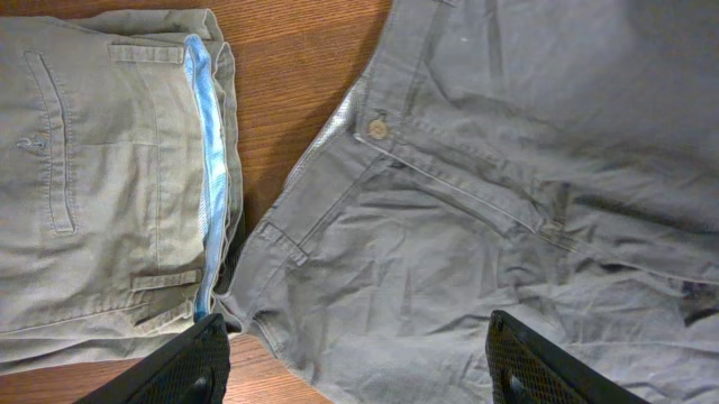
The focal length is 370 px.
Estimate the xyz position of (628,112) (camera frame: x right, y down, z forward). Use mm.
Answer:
(226, -76, 306)

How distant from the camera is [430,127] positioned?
0.305 m

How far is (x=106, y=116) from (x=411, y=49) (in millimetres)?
242

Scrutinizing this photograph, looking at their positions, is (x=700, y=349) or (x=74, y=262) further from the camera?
(x=700, y=349)

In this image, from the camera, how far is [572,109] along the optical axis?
0.306 metres

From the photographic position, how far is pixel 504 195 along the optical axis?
0.309m

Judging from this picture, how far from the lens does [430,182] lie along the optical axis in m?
0.308

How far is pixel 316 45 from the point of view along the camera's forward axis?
0.300 metres

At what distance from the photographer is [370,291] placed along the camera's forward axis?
313 mm

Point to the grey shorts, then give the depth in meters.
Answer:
[472, 225], 0.311 meters

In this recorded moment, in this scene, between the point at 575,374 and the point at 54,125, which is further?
the point at 54,125

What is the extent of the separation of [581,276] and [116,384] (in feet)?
1.133

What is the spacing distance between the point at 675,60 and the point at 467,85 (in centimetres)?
17.7

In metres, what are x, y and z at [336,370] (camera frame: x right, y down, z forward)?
(-0.022, 0.147, 0.317)

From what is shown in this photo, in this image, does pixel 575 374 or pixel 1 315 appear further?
pixel 1 315

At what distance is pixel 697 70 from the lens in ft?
1.000

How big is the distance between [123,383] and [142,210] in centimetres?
25.4

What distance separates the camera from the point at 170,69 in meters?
0.251
